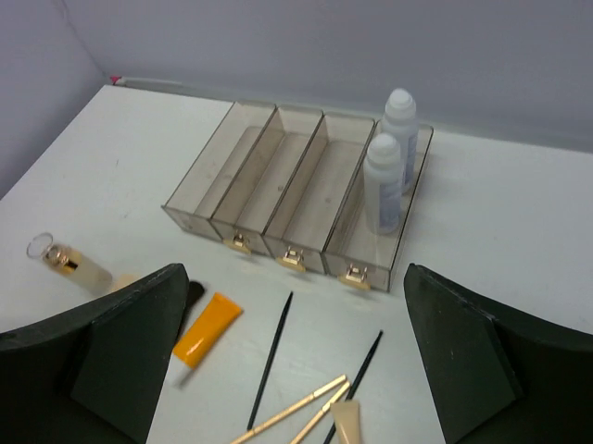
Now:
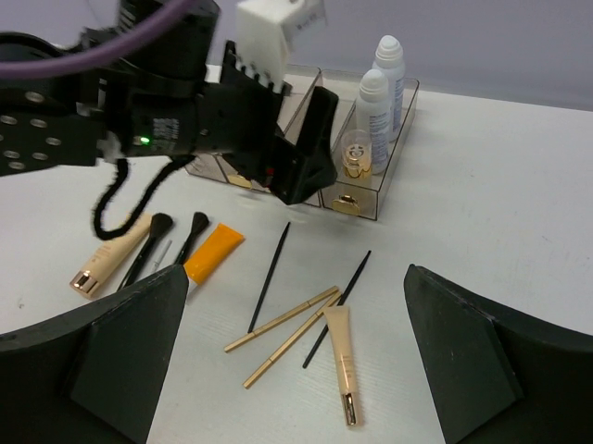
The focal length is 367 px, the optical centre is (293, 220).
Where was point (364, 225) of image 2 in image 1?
[375, 298]
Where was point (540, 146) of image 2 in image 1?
[573, 202]
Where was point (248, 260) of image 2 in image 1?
[247, 339]
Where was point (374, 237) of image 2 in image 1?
[386, 314]
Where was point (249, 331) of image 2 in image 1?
[248, 428]
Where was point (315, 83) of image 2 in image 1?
[318, 128]
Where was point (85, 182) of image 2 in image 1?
[73, 238]
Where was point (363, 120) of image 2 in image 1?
[373, 188]
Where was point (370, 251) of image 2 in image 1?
[381, 331]
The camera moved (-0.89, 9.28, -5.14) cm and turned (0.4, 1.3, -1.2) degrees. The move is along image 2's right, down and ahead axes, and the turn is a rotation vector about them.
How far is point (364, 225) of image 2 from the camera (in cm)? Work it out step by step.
Same point in image 1: (375, 298)
Lens distortion: small
With the camera's turn undone = (375, 298) rotated by (-0.4, -1.3, 1.2) degrees = (365, 302)
Parallax in y = 302 − 225 = 77 px
Pixels from centre = 302 − 220 = 82 px
Depth = (focal length × move down − pixels from centre × move ahead) / parallax = (367 × 9.28 − 82 × (-5.14)) / 77 = (3405.76 − (-421.48)) / 77 = 3827.24 / 77 = 49.7 cm
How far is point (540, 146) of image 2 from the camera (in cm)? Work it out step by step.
Same point in image 1: (573, 202)
Lens distortion: small
With the camera's turn undone = (573, 202) rotated by (-0.4, -1.3, 1.2) degrees = (560, 211)
Parallax in y = 211 − 146 = 65 px
Pixels from centre = 211 − 220 = -9 px
Depth = (focal length × move down − pixels from centre × move ahead) / parallax = (367 × 9.28 − (-9) × (-5.14)) / 65 = (3405.76 − 46.26) / 65 = 3359.5 / 65 = 51.7 cm
